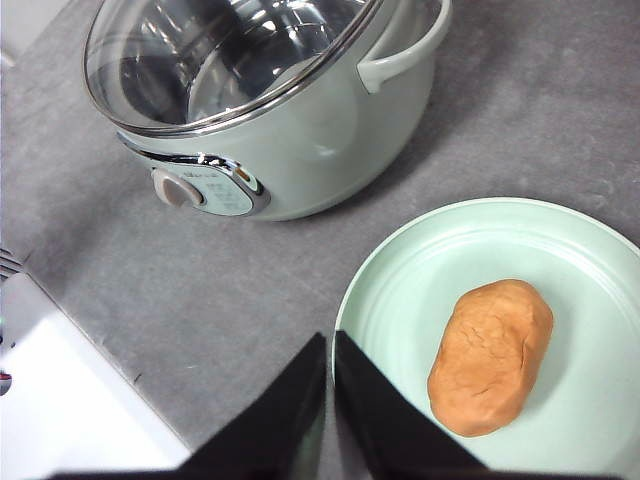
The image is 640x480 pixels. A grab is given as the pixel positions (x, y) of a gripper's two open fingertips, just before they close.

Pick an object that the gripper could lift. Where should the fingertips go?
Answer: [[431, 331], [558, 385]]

